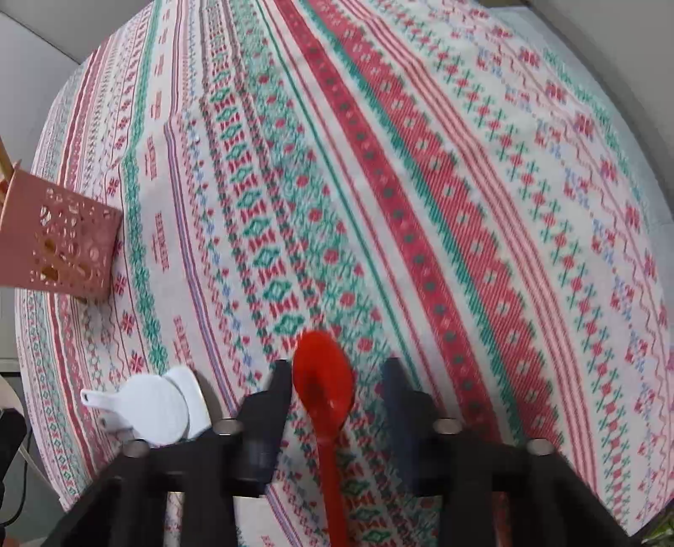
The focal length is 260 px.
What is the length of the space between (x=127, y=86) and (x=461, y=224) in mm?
341

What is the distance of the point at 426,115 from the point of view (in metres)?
0.13

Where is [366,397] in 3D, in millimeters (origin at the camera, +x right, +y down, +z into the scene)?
(13, 55, 126)

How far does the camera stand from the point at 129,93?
0.653 ft

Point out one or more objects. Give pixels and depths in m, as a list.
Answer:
- tablecloth (421,168): 0.131 m
- red spoon (324,379): 0.127 m

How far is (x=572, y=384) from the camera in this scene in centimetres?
10.2

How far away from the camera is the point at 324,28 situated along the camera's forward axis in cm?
15.3

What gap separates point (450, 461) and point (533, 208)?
11.7 centimetres

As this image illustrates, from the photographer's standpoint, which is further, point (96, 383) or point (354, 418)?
point (96, 383)

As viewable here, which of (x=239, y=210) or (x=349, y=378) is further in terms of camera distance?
(x=239, y=210)

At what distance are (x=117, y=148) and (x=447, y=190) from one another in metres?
0.26

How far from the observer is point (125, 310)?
162 mm

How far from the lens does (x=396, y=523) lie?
0.371 feet

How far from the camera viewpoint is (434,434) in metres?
0.07

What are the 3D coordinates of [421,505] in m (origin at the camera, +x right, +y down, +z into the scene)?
(0.042, 0.115, 0.112)

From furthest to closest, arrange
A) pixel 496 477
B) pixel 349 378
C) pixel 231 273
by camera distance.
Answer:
pixel 231 273, pixel 349 378, pixel 496 477

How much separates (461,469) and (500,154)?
0.451 feet

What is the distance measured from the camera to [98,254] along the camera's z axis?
0.514 feet
